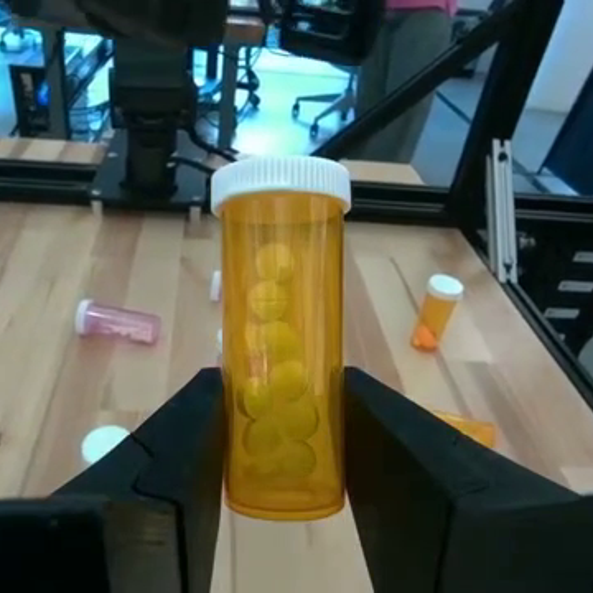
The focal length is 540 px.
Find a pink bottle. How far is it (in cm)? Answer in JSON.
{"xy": [111, 322], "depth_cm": 41.4}
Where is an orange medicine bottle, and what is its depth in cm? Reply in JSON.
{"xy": [279, 195], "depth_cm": 9.4}
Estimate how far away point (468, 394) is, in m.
0.404
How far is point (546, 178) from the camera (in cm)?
318.2
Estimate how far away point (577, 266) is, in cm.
64.7
